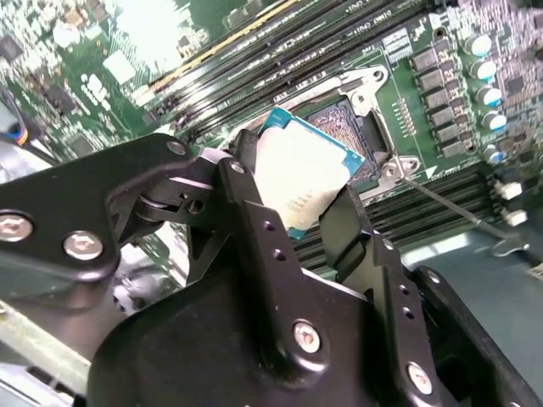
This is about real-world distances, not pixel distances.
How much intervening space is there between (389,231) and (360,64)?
0.351ft

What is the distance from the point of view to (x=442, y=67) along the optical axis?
163 millimetres

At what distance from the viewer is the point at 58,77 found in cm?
18.0

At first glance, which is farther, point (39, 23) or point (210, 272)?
point (39, 23)

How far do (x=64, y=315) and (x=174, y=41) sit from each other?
0.146 meters

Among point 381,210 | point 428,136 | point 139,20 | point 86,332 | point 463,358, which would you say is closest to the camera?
point 86,332

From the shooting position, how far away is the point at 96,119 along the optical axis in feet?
0.632

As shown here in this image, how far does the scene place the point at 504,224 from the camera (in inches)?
8.14

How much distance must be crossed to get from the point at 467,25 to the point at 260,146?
0.113 meters

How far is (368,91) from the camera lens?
6.73 inches

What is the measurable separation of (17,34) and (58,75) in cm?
2.4

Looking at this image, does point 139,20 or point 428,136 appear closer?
point 139,20

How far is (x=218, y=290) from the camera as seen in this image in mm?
74

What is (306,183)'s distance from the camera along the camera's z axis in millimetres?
153

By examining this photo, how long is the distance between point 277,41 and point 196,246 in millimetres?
108

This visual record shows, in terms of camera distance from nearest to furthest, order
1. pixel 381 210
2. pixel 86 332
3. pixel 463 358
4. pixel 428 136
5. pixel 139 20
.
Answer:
pixel 86 332
pixel 463 358
pixel 139 20
pixel 428 136
pixel 381 210

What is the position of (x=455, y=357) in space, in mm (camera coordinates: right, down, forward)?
(54, 46, 97)

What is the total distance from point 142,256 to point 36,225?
0.218 m

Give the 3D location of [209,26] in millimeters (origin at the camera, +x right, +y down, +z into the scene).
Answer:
(-29, -84, 162)

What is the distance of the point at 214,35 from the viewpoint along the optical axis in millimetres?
163

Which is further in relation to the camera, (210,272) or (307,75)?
(307,75)

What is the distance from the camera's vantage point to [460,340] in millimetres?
97

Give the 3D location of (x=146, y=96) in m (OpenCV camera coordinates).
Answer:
(-0.061, -0.051, 0.163)
